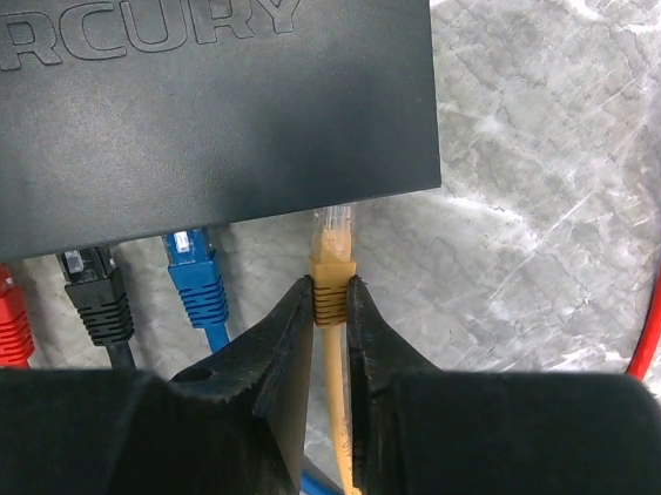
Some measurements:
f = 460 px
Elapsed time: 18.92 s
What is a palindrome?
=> A palindrome is a word or phrase that reads the same forwards and backwards.
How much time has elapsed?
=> 18.92 s
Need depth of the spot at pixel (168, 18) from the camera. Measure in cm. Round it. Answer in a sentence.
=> The spot at pixel (168, 18) sits 10 cm from the camera.
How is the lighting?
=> Bright and fairly even
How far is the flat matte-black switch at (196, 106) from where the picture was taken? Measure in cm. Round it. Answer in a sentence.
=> The flat matte-black switch at (196, 106) sits 11 cm from the camera.
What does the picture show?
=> A black gripper holds a yellow network cable's plug at the edge of a black box, with red, black and blue cables nearby on a grey marbled surface.
